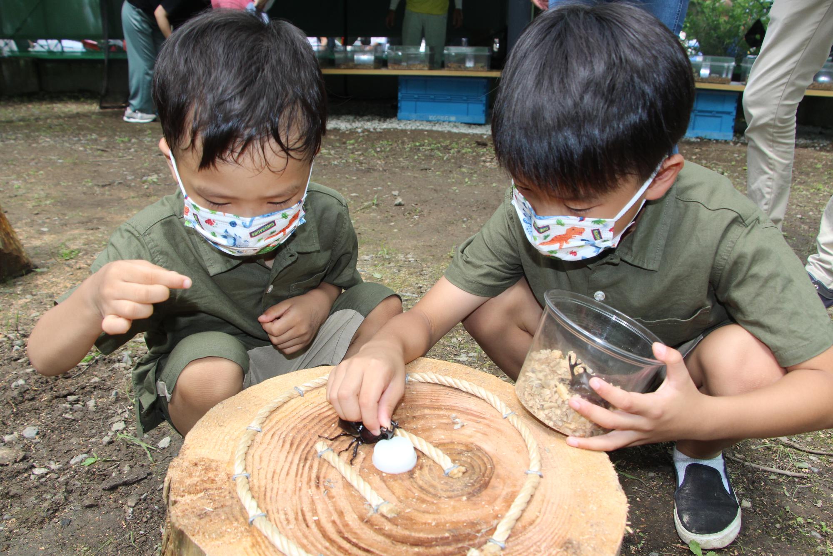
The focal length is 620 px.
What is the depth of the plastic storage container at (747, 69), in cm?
737.9
